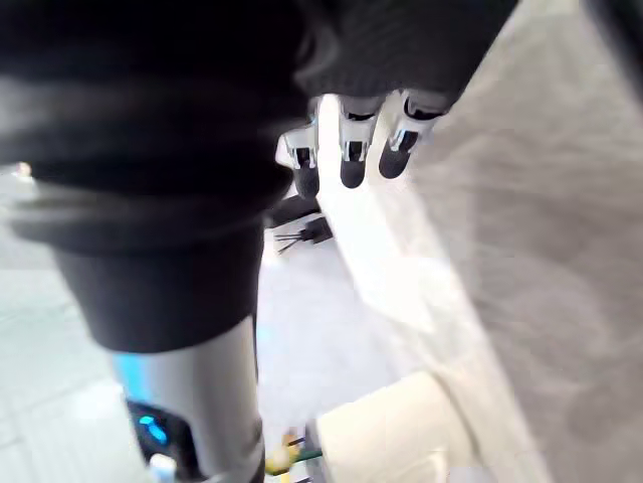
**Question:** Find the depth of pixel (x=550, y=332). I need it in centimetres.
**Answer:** About 18.9 centimetres

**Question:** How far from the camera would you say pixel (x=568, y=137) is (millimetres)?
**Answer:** About 159 millimetres

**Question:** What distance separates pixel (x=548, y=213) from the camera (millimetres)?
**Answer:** About 175 millimetres

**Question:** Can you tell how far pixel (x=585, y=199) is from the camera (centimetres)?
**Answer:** About 16.3 centimetres

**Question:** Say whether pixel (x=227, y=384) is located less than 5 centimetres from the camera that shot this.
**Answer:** No

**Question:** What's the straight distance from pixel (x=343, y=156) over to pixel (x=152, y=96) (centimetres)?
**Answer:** About 11.4 centimetres

